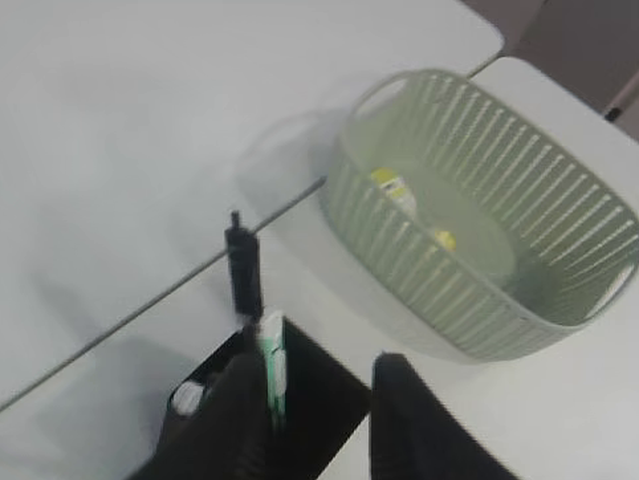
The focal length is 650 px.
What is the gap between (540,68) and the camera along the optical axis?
1694mm

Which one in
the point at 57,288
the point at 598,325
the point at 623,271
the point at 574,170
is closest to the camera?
the point at 57,288

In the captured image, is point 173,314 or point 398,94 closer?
point 173,314

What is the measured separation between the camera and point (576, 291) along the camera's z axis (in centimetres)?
50.1

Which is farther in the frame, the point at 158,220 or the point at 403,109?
the point at 403,109

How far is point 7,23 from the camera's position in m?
0.537

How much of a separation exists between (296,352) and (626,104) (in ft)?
4.462

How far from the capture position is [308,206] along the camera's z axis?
20.31 inches

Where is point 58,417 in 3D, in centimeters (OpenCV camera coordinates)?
(-14.9, 10.1, 37.6)

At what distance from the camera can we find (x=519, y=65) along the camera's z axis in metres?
0.703

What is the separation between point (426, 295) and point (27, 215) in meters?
0.277

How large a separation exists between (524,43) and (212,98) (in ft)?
4.575

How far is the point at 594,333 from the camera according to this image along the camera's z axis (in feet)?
1.717

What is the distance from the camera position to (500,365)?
48.1 cm

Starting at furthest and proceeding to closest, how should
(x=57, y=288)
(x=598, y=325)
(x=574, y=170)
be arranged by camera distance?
(x=598, y=325) > (x=574, y=170) > (x=57, y=288)

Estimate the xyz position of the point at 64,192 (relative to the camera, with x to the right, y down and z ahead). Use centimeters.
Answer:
(-18.1, -3.3, 46.1)

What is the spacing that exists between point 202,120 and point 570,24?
1330 mm

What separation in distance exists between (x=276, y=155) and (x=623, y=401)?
12.81 inches

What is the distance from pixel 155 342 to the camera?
0.417 meters

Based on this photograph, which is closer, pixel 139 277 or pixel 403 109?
pixel 139 277

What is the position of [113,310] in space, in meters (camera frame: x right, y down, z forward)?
(-0.133, 0.046, 0.422)

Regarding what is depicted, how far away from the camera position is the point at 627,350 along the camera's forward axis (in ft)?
1.713

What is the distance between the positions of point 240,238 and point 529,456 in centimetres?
27.0
